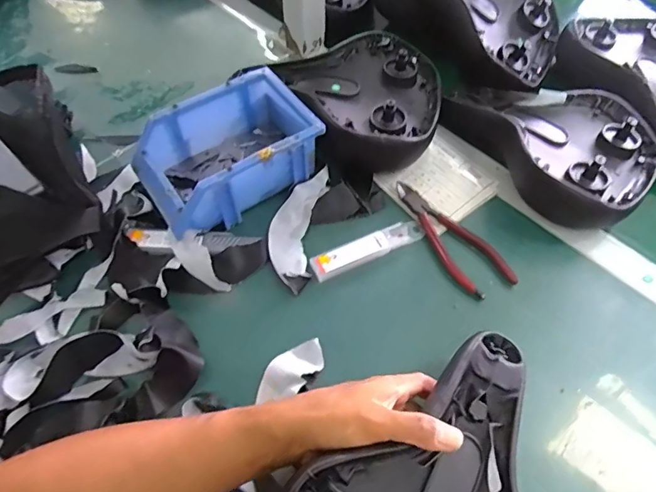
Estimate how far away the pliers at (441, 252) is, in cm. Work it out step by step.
Edges: (398, 181), (517, 282)
Physical size parallel to the image plane ≈ 16.2 cm
Size in pixels = √((517 − 398)² + (282 − 181)²) = 156 px
Focal length ≈ 460 px
Depth = focal length × physical size / size in pixels = 460 × 16.2 / 156 = 47.8 cm
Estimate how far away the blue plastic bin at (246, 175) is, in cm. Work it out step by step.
Edges: (151, 200), (305, 105)
Physical size parallel to the image plane ≈ 19.3 cm
Size in pixels = √((305 − 151)² + (200 − 105)²) = 181 px
Depth = focal length × physical size / size in pixels = 460 × 19.3 / 181 = 49.0 cm
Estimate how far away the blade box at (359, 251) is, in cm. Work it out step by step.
Edges: (313, 271), (419, 225)
Physical size parallel to the image plane ≈ 11.7 cm
Size in pixels = √((419 − 313)² + (271 − 225)²) = 116 px
Depth = focal length × physical size / size in pixels = 460 × 11.7 / 116 = 46.4 cm
